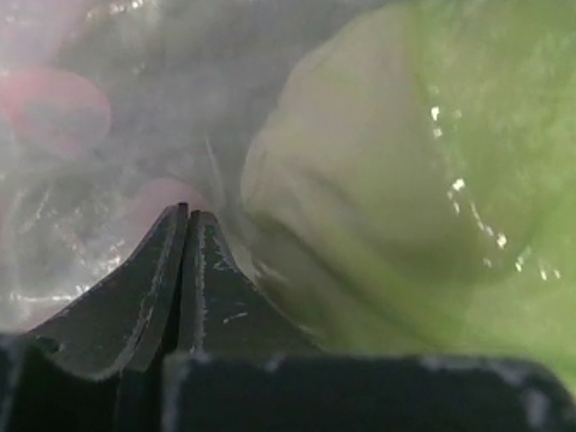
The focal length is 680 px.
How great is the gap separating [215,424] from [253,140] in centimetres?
14.7

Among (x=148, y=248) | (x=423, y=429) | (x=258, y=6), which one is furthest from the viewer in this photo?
(x=258, y=6)

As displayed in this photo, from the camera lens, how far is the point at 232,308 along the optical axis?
92 millimetres

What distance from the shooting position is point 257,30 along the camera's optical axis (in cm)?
17.3

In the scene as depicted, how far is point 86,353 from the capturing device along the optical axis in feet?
0.239

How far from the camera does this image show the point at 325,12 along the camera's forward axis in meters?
0.174

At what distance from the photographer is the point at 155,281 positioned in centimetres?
10.0

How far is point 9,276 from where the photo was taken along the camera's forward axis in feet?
0.595

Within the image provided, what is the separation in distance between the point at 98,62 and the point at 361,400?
155 mm

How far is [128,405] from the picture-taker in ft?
0.167

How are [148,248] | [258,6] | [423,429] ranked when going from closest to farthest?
[423,429] < [148,248] < [258,6]

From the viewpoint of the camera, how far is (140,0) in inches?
6.54

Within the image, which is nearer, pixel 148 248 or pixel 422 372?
pixel 422 372

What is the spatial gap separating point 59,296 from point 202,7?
3.44 inches

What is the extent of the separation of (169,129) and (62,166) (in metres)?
0.030

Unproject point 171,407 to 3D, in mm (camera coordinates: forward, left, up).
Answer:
(32, 6, -9)

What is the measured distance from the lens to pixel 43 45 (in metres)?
0.166

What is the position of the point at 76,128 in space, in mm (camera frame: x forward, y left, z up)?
(172, 56, 23)

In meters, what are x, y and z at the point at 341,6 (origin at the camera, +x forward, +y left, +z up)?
(0.174, -0.014, 0.055)

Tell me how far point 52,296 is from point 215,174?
57mm

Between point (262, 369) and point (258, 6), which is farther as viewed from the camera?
point (258, 6)
